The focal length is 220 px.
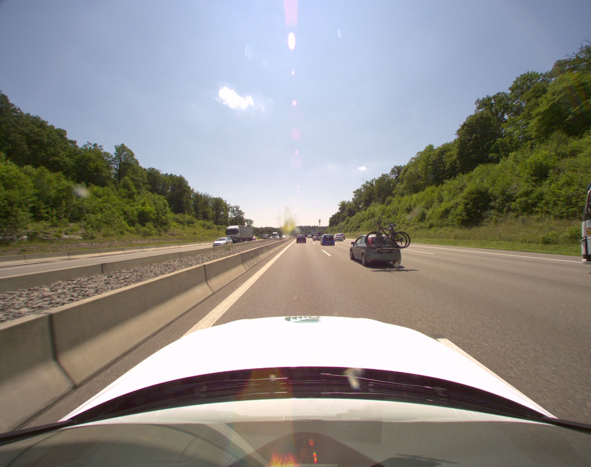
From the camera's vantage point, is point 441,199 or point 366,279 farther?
point 441,199

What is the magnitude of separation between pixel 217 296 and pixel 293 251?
555 inches

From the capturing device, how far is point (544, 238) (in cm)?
1761

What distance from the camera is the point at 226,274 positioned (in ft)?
23.6

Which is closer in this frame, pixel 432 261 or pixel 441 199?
pixel 432 261

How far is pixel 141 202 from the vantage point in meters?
48.0

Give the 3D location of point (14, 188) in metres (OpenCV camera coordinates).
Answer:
(-35.24, -5.35, 27.37)

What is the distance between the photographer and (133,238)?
40.2 meters

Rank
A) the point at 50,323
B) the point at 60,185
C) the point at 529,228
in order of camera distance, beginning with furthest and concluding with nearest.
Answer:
the point at 60,185
the point at 529,228
the point at 50,323

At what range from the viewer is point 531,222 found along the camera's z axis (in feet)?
68.1

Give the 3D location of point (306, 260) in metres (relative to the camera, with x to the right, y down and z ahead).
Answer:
(0.40, 1.60, 12.60)

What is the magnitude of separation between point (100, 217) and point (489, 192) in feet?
192

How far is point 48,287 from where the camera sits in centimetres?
413

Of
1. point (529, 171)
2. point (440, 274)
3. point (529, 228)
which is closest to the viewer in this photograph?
point (440, 274)

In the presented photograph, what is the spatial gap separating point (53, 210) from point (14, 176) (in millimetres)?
5503

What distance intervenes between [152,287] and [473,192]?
116ft

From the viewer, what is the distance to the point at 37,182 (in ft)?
99.8

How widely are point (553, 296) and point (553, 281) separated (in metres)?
2.15

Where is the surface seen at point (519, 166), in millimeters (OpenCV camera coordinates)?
(26339, -7784, 26506)

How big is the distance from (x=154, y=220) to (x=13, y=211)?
80.4 ft

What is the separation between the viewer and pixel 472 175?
127 ft

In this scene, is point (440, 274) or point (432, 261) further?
point (432, 261)

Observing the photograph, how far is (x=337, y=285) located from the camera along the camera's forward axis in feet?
21.3
